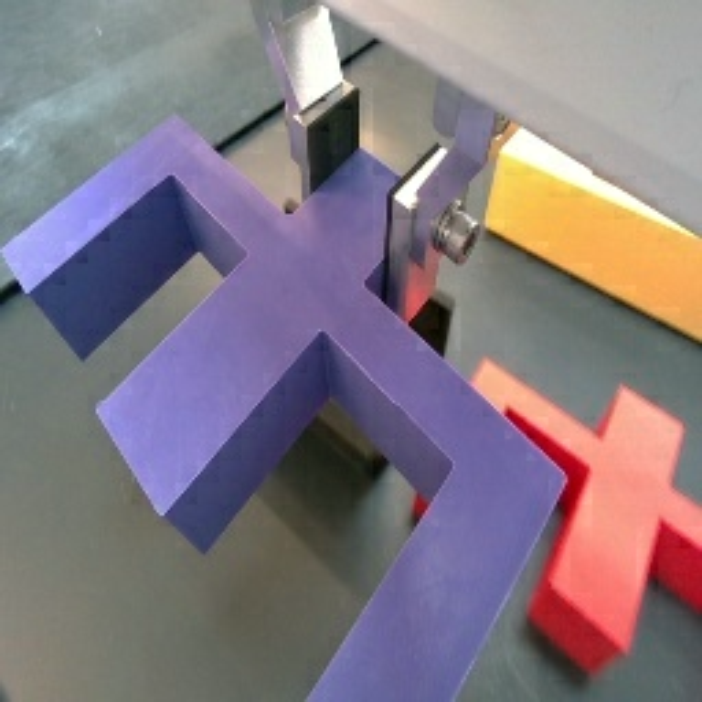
**Question:** For this photo, is point (445, 615) or point (223, 525) closer to the camera?
**Answer:** Point (445, 615).

**Question:** closer one? point (56, 442) / point (61, 171)
**Answer:** Point (56, 442).

**Question:** Which would the camera see as farther away: point (355, 316) or point (464, 360)?
**Answer:** Point (464, 360).

**Question:** Checking: how far is point (78, 519) from point (445, 615)?
**Answer:** Approximately 0.207 m.

